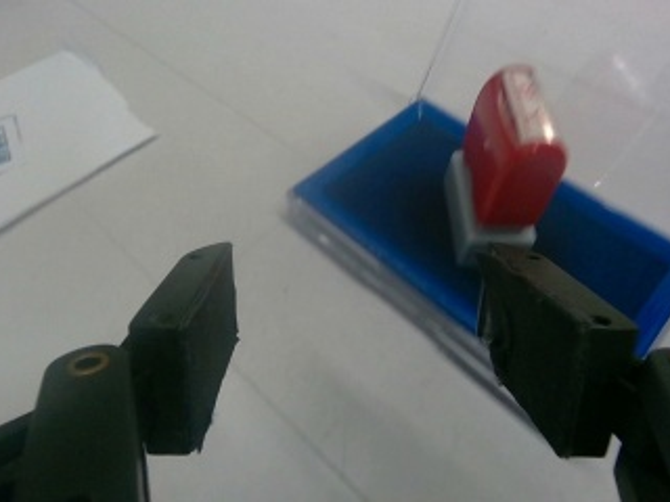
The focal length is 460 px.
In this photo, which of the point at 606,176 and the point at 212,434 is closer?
the point at 212,434

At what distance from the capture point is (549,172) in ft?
0.45

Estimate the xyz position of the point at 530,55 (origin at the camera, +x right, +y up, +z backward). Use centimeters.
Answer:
(11.5, 11.6, -27.2)

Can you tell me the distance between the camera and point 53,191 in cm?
20.5

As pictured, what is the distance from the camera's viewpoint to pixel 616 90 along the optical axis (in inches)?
9.95

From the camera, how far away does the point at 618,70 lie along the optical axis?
26.5 centimetres

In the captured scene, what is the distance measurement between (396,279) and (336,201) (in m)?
0.04

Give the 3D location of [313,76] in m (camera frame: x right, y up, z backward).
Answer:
(-0.013, 0.099, -0.258)

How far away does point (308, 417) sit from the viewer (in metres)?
0.15

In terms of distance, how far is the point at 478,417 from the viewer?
15.4cm

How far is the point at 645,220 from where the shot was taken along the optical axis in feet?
0.66

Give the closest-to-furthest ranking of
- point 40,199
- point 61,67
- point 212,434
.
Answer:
point 212,434 < point 40,199 < point 61,67

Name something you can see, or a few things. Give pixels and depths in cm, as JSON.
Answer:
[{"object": "red stamp", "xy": [511, 147], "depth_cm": 13.5}, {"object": "blue tray", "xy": [377, 199], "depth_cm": 18.5}]

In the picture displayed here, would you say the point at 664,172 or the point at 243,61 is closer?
the point at 664,172

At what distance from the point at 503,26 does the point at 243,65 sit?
16.5cm

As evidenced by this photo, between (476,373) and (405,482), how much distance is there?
0.04 m

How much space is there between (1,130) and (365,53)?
20.4 cm

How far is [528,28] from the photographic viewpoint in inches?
11.38
